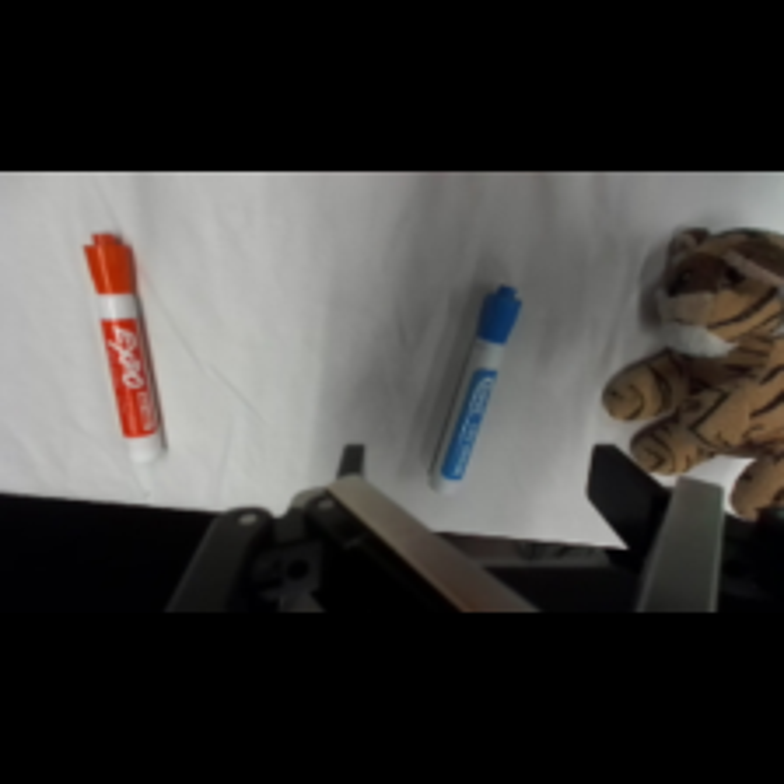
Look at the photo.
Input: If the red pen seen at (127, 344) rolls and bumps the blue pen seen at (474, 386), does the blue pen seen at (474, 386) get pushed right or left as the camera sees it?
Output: right
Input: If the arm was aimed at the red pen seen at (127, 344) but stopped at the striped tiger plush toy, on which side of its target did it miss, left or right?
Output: right
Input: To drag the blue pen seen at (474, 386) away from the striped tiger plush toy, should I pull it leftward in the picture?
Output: yes
